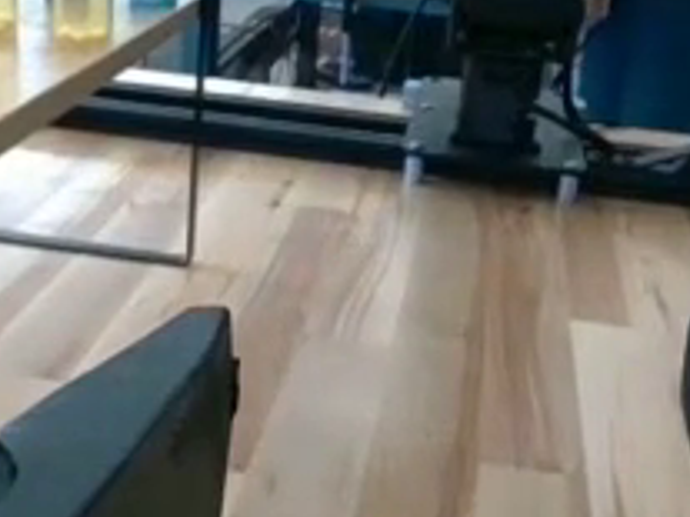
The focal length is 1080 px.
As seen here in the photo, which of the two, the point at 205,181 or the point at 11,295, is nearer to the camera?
the point at 11,295

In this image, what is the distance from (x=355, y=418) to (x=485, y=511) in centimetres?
7.6

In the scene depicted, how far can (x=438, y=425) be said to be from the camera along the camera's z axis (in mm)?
462

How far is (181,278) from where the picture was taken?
573 millimetres

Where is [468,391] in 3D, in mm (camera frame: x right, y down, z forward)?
(56, 59, 490)

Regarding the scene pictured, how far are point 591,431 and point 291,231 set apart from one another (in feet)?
0.795

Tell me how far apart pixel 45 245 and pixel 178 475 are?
53.7cm

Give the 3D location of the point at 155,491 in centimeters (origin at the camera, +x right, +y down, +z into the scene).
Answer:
(-1.3, 1.6, 7.9)

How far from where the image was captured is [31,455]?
0.242ft

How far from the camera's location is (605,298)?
59.3 centimetres

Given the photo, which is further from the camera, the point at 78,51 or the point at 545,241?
the point at 545,241

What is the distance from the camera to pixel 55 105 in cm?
36.5

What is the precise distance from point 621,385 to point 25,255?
31.6 centimetres

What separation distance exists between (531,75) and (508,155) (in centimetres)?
5.7

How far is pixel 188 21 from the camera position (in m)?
0.516

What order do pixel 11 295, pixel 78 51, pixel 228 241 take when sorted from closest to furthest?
pixel 78 51
pixel 11 295
pixel 228 241

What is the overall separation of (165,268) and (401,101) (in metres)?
0.341

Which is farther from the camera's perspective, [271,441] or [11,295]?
[11,295]

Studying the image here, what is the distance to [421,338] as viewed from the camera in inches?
21.04

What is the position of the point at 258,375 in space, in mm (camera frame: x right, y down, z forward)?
(-38, 51, 488)

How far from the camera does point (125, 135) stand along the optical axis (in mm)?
789

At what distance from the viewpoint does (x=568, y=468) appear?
44.1 cm

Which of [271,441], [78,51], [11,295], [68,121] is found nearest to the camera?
[78,51]
